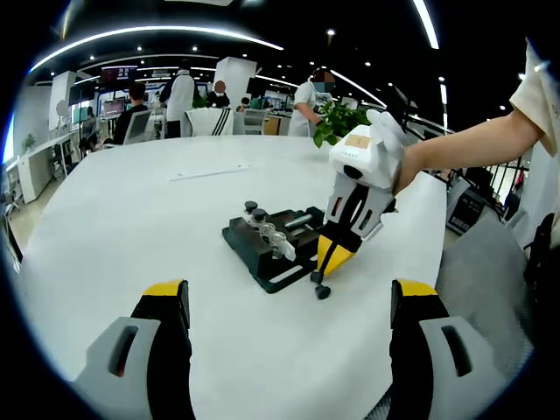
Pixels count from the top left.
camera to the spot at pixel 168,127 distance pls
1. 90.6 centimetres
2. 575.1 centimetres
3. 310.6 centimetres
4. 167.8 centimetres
4
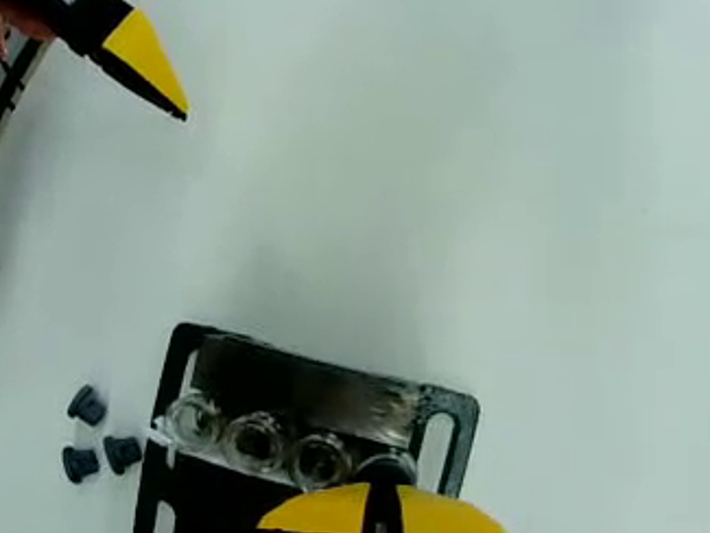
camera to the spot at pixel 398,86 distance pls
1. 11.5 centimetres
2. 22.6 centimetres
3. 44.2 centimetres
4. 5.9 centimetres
2
